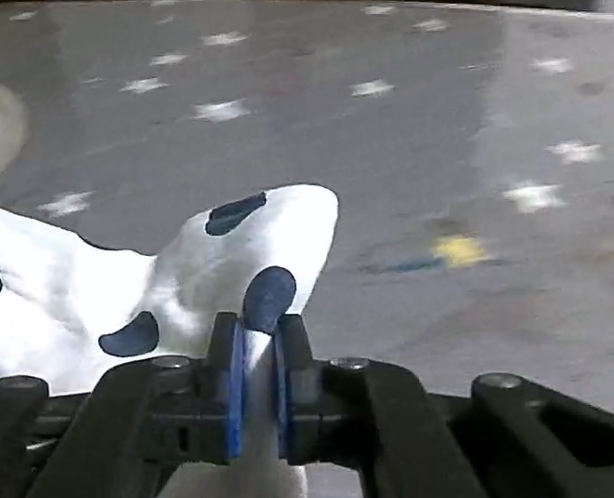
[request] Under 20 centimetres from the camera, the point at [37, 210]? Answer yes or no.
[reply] no
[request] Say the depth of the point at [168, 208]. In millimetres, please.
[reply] 340 millimetres from the camera.
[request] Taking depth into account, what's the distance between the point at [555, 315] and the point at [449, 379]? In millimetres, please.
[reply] Around 57 millimetres, point to point.
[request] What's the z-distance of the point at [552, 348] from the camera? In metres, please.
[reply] The depth is 0.254 metres.
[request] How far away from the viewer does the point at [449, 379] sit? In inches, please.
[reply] About 9.7 inches.
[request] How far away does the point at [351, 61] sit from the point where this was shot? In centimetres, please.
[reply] Roughly 47.7 centimetres.
